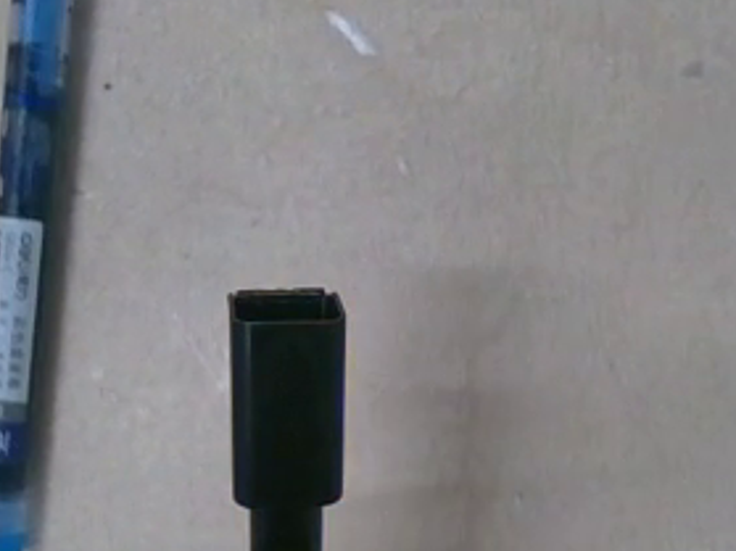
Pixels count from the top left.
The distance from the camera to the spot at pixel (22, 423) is 7.3 in.
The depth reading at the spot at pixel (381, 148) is 7.3 in.
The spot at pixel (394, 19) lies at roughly 7.3 in from the camera.
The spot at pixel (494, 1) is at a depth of 7.2 in.
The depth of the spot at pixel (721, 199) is 7.0 in.
